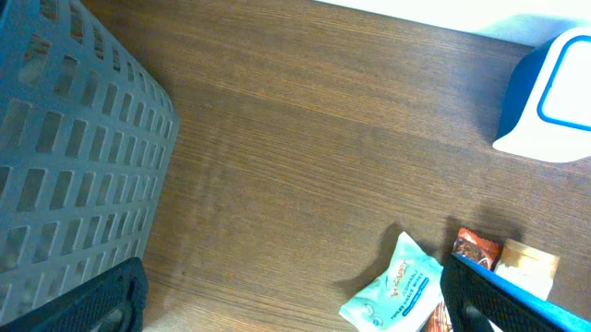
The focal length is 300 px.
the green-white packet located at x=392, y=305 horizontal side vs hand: Right
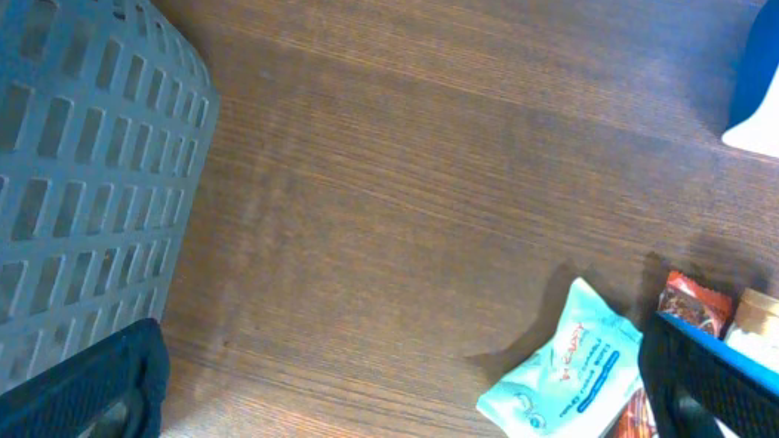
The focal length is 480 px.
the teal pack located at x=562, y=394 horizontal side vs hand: Right
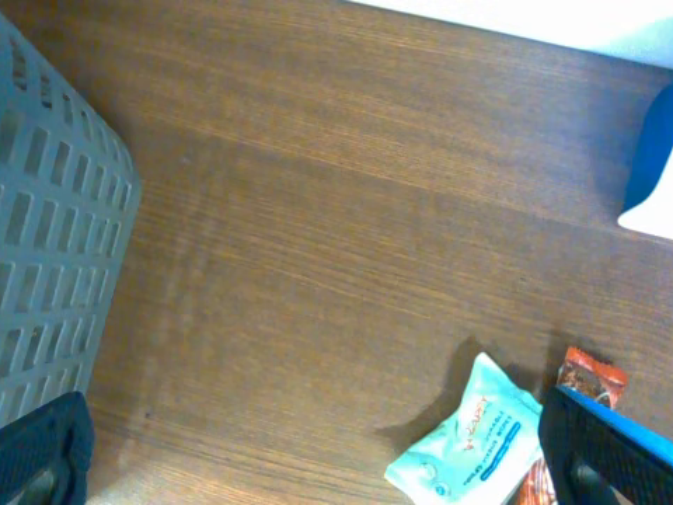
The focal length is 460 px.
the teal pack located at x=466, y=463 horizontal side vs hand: Right
